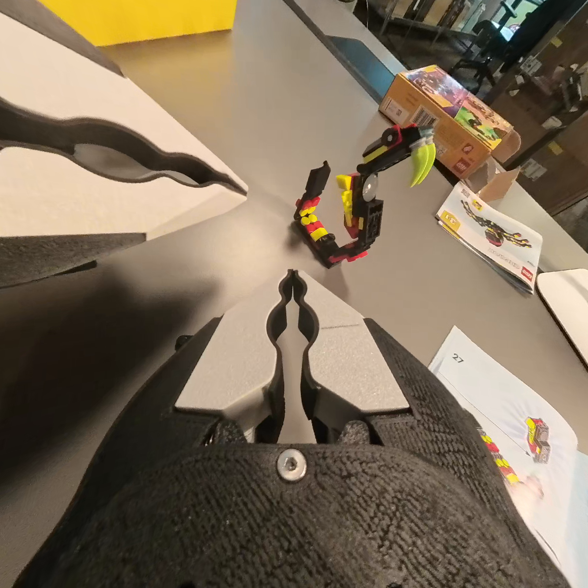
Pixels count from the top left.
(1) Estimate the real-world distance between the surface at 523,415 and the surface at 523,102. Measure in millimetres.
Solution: It comes to 2793 mm.
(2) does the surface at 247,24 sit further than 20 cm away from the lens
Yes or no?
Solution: yes
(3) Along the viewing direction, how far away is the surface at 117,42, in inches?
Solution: Its depth is about 9.1 in.
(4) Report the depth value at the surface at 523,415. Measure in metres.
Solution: Its depth is about 0.192 m.
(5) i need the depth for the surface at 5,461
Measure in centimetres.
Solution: It's roughly 10.5 cm from the lens.
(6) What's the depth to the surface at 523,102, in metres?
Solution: It's about 1.887 m away.
